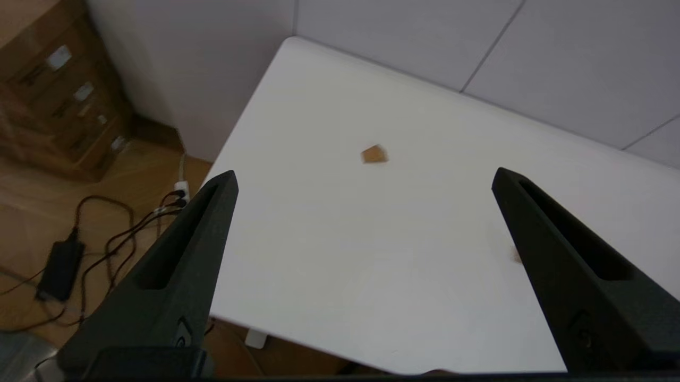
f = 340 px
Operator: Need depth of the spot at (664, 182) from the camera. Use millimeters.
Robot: 767 millimeters.
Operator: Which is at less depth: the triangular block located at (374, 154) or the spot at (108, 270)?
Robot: The triangular block located at (374, 154).
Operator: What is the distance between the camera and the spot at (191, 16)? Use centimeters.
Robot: 80.3 centimeters.
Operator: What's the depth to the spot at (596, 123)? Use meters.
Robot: 0.747 meters.
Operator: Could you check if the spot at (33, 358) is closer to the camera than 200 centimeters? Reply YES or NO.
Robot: YES.
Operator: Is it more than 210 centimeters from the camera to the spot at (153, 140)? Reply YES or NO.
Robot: NO.
